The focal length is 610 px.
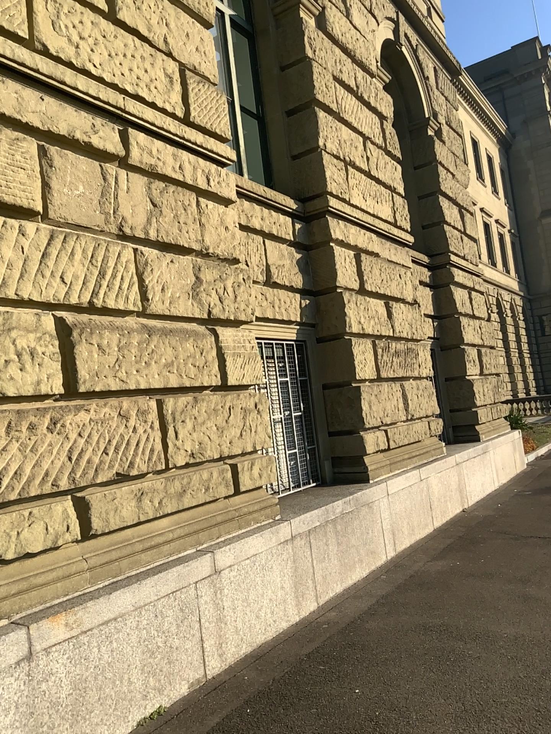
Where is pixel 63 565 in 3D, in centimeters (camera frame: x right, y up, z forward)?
(-108, -106, 313)

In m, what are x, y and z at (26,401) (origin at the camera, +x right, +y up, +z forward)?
(-1.26, -0.22, 3.10)

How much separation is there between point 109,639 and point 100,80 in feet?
10.9

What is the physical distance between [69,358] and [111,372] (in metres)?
0.30

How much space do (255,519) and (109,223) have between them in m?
2.32

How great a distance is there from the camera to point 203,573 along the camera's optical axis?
12.3 ft

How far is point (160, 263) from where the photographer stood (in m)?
4.16

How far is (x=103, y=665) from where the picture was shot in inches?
120

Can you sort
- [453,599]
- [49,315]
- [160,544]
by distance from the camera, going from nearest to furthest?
[49,315], [160,544], [453,599]

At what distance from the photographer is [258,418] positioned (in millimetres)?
4781

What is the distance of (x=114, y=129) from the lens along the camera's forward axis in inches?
157

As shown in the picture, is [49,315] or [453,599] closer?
[49,315]

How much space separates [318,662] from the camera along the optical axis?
12.1ft

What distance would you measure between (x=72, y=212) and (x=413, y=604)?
3518 mm

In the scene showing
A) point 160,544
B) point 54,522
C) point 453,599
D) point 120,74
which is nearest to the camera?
point 54,522

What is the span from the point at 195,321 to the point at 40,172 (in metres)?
1.41

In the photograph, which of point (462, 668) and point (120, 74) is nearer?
point (462, 668)

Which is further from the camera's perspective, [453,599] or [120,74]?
[453,599]

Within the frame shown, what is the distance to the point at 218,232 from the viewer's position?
4.88m

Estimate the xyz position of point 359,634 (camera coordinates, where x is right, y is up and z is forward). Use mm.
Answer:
(561, -1824, 4051)

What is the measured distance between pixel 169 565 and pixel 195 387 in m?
1.18

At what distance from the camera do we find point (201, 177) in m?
4.76

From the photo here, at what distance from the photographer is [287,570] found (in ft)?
14.6
